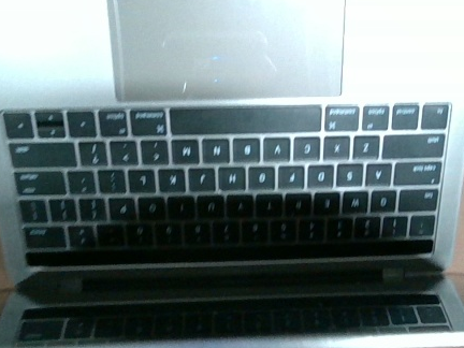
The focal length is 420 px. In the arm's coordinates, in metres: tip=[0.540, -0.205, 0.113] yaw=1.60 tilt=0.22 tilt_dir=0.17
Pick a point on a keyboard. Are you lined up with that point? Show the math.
Keyboard: pixel (121, 185)
Where the gripper would land: (219, 218)
Gap right in the picture ≈ -0.060 m
Gap up in the picture ≈ 0.025 m
Picture right, in the arm's axes = (cos(yaw), sin(yaw)) = (cos(1.60), sin(1.60)) = (-0.029, 1.000)
Picture up, in the arm's axes = (-sin(yaw), cos(yaw)) = (-1.000, -0.029)
Move = gap right × picture right + gap up × picture up = -0.060 × (-0.029, 1.000) + 0.025 × (-1.000, -0.029) = (-0.023, -0.061) m
Goal = tip + move = (0.540, -0.205) + (-0.023, -0.061) = (0.517, -0.266) m
Distance to move = √((-0.023)² + (-0.061)²) = 0.065 m
Lined up (within 0.02 m)? 0.065 ≥ 0.02, so no
